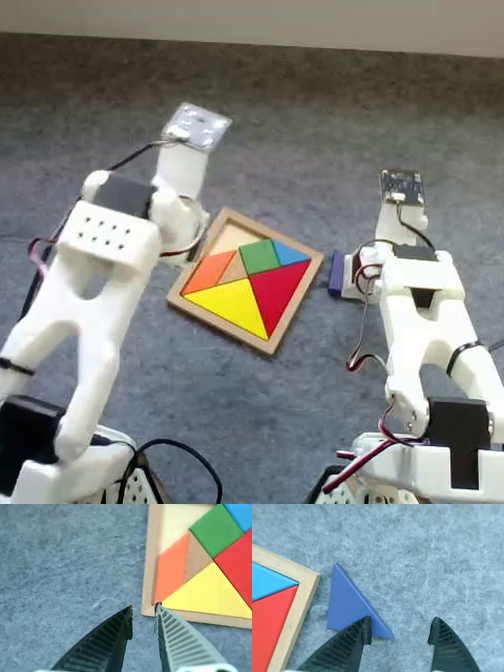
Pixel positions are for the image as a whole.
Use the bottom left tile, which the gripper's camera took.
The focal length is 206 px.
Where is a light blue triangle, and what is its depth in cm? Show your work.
Location: (247, 513)
Edges: (245, 531), (248, 504)
Size in the image = √((248 - 245)² + (531 - 504)²) = 27 px
Actual size ≈ 2.4 cm
Distance from the camera = focal length × actual size / size in the image = 206 × 2.4 / 27 = 18.3 cm
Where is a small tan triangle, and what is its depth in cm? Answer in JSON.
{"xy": [196, 559], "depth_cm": 19.2}
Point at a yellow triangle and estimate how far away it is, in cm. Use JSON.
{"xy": [210, 593], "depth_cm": 19.5}
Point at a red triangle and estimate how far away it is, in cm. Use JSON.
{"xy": [247, 563], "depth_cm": 18.8}
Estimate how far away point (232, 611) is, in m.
0.197
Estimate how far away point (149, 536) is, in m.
0.193
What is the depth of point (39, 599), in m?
0.214
